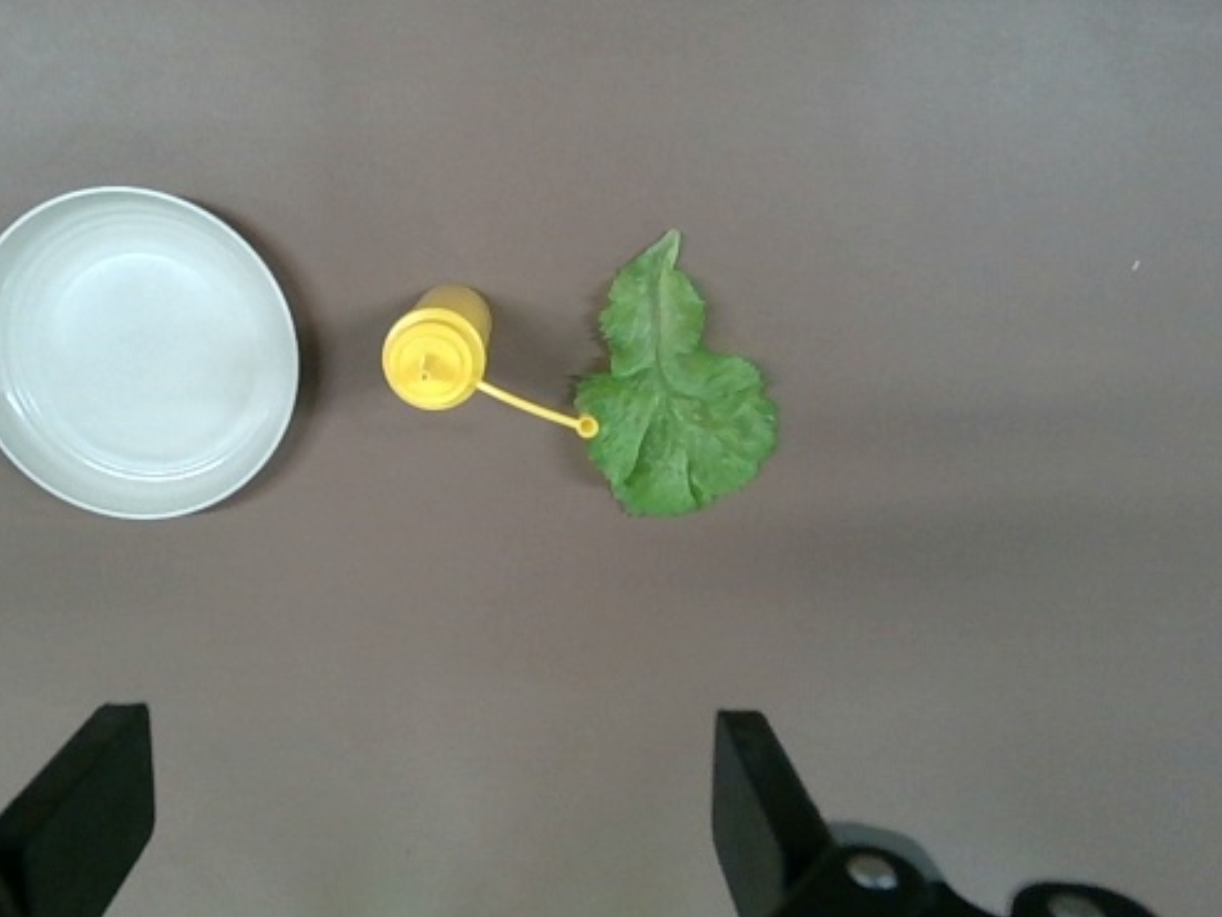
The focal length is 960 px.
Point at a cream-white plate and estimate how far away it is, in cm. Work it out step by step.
Position in the image: (132, 356)
Edges: (129, 187), (129, 515)
Size in the image = 515 - 187 = 328 px
Physical size ≈ 19.6 cm
Depth = focal length × physical size / size in the image = 960 × 19.6 / 328 = 57.4 cm
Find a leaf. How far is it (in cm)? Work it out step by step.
Position in the image: (684, 411)
Edges: (609, 301), (721, 495)
Size in the image = √((721 - 609)² + (495 - 301)²) = 224 px
Physical size ≈ 13.8 cm
Depth = focal length × physical size / size in the image = 960 × 13.8 / 224 = 59.1 cm
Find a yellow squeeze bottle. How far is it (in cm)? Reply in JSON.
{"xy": [435, 349], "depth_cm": 42.8}
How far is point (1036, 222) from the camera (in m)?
0.566
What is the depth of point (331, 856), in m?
0.655
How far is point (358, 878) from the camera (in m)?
0.659
